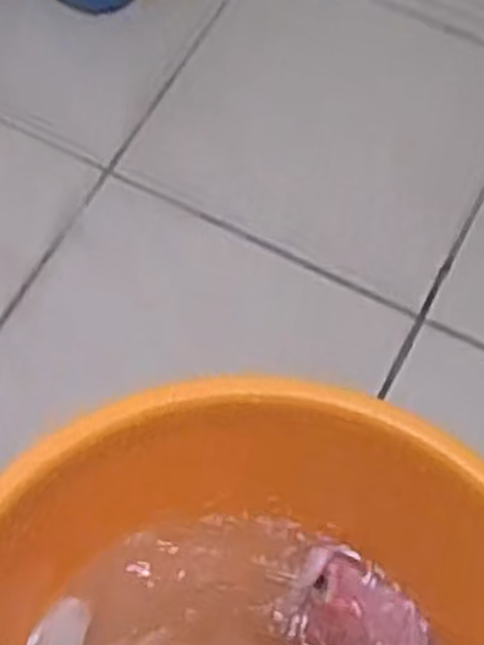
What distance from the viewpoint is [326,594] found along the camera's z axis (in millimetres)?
652

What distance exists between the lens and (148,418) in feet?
1.691

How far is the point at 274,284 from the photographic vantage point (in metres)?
0.830

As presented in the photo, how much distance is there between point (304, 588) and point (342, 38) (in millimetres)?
542

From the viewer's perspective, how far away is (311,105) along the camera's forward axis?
2.985 feet

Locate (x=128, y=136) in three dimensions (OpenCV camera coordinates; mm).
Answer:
(-104, -168, 885)

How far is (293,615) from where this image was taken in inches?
25.54

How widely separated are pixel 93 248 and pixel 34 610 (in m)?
0.331

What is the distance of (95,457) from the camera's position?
20.43 inches

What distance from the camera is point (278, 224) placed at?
33.61 inches

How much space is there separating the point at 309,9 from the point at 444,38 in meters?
0.131

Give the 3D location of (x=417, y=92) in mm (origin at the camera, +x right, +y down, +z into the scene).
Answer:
(159, -210, 921)

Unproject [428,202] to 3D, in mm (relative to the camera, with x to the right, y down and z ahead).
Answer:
(162, -104, 873)

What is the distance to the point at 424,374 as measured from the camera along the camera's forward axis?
828mm

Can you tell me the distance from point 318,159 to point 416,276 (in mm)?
141

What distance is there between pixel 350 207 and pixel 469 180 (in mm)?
112

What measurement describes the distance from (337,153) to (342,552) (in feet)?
1.272

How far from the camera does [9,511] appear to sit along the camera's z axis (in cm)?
49.0
